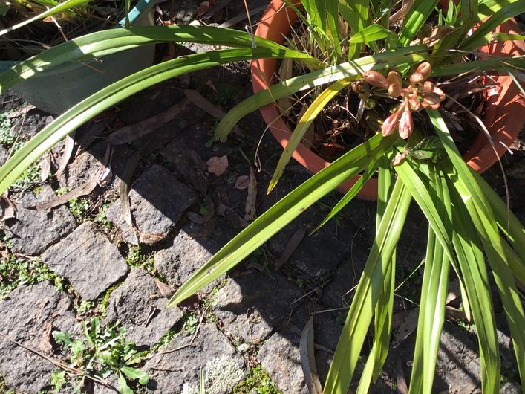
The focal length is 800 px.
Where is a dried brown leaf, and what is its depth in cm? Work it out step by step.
Location: (146, 125)
Edges: (108, 143), (188, 102)
Apparent size = sqrt((188 - 108)^2 + (143 - 102)^2) = 90 px
Real size: about 13.1 cm
Depth = focal length * real size / apparent size = 800 * 13.1 / 90 = 116.4 cm
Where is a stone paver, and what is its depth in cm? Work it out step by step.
Location: (154, 206)
Edges: (123, 236), (179, 181)
Apparent size = sqrt((179 - 123)^2 + (236 - 181)^2) = 78 px
Real size: about 11.2 cm
Depth = focal length * real size / apparent size = 800 * 11.2 / 78 = 114.9 cm
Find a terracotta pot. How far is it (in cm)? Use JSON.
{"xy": [496, 101], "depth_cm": 97.9}
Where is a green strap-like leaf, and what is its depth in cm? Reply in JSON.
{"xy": [117, 45], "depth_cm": 84.7}
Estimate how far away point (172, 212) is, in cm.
113.4
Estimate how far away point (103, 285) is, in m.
1.11
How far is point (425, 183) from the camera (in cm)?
90.1
